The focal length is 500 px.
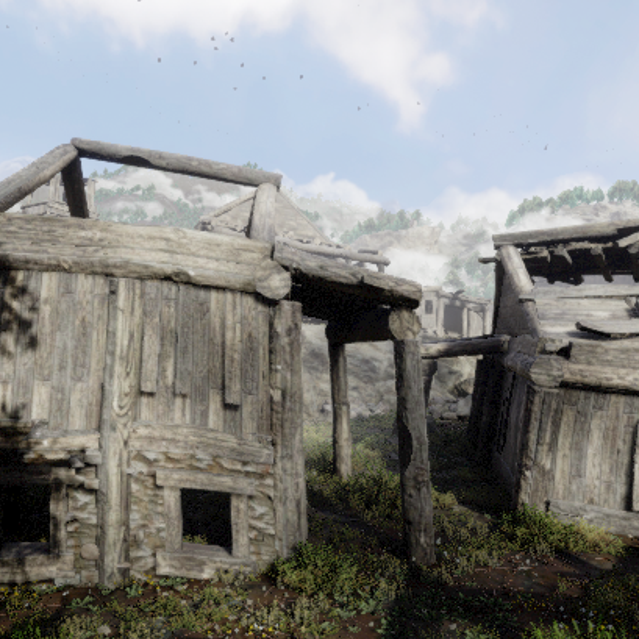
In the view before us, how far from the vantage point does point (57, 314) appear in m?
6.91

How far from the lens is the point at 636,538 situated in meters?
8.78

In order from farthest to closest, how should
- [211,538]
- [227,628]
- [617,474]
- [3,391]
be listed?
[617,474]
[211,538]
[3,391]
[227,628]

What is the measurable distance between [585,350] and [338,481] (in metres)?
6.14

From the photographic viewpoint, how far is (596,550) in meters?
8.19

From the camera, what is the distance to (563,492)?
9.27 metres

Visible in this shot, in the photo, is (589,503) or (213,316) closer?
(213,316)

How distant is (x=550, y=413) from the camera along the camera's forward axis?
917 centimetres

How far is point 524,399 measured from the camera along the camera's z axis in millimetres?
9543

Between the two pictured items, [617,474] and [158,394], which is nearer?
[158,394]

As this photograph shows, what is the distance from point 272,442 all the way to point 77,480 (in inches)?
107

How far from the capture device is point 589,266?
14.8 metres

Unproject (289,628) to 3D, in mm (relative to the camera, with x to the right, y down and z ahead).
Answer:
(-351, 3569, 5666)

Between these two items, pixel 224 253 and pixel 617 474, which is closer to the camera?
pixel 224 253

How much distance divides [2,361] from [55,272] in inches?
56.1

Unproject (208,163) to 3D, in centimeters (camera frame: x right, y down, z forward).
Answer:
(-271, -378, 1209)

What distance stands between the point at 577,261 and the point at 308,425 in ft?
37.6

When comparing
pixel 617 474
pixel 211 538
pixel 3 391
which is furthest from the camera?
pixel 617 474

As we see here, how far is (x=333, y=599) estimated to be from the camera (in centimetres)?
638

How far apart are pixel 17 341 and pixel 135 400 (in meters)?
1.80

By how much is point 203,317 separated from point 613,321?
7.70 meters

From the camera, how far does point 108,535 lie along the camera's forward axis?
6576 mm

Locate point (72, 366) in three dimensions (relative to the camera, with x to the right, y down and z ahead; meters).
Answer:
(-3.50, 0.67, 6.88)
